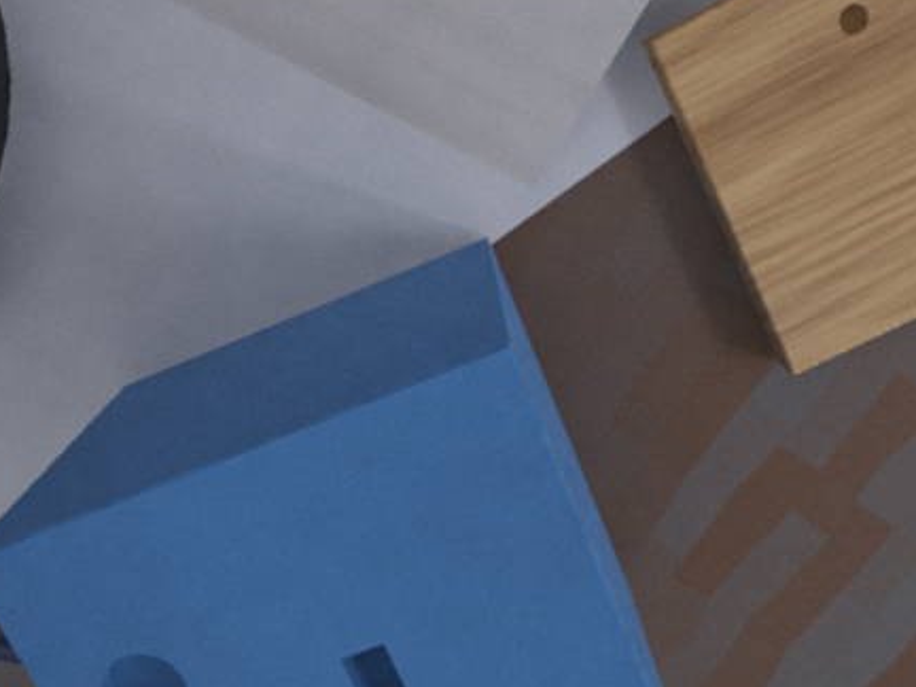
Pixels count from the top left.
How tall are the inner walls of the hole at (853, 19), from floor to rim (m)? 0.003 m
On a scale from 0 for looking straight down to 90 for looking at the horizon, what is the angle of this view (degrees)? 15°
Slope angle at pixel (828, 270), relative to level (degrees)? 0°
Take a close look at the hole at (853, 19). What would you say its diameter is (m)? 0.005 m
